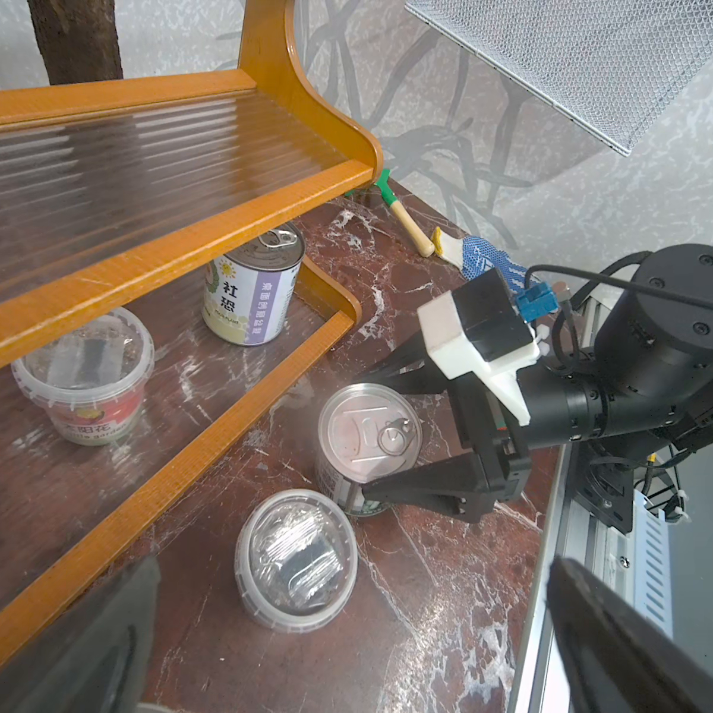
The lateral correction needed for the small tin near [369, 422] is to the right.
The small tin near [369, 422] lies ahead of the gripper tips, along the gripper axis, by 17.8 centimeters.
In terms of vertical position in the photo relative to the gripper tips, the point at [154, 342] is further up.
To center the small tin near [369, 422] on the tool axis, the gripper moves 1.5 centimeters right and 8.6 centimeters down.
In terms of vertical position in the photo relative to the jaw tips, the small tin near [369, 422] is further up.
